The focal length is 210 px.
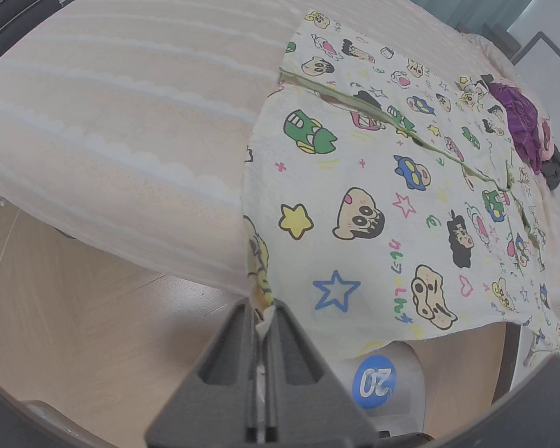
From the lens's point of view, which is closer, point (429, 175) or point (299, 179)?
point (299, 179)

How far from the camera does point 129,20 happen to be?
186 mm

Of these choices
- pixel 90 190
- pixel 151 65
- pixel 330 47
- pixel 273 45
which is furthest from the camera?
pixel 330 47

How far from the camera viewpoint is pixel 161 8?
0.208 m

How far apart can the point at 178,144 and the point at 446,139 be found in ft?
1.120

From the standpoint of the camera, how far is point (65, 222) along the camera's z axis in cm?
18.1

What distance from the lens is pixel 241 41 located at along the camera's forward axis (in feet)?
0.701

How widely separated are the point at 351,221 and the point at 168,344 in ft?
1.818

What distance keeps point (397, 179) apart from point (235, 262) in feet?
0.522

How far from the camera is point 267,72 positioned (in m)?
0.205

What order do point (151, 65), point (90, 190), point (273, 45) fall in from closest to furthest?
point (90, 190) < point (151, 65) < point (273, 45)

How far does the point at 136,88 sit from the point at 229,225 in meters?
0.170

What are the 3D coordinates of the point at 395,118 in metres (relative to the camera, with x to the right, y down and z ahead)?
(0.143, -0.123, 0.224)

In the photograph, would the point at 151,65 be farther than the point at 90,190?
Yes

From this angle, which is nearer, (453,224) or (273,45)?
(453,224)

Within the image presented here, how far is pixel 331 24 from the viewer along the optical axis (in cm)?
27.1

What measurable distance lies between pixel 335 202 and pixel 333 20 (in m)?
0.369

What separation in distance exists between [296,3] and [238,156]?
405 millimetres

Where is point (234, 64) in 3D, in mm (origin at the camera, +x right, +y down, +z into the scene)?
(-49, -179, 197)

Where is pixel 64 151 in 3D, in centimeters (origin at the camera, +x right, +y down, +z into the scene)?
(-19.2, -5.8, 12.7)

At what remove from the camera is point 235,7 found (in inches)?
9.59

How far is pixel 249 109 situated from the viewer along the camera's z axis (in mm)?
181

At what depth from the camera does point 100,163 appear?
13.8cm
